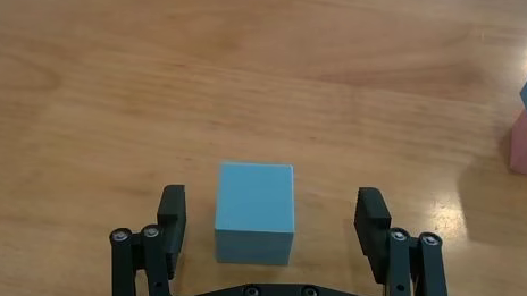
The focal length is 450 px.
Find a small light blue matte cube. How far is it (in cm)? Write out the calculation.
Location: (256, 211)
Opposite edges: (253, 263), (257, 163)
Apparent size = √((257 - 253)² + (263 - 163)²) = 100 px
True size ≈ 4.1 cm
Distance from the camera = focal length × true size / apparent size = 450 × 4.1 / 100 = 18.4 cm
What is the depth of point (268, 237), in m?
0.166
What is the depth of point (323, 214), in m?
0.201
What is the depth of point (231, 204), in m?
0.171
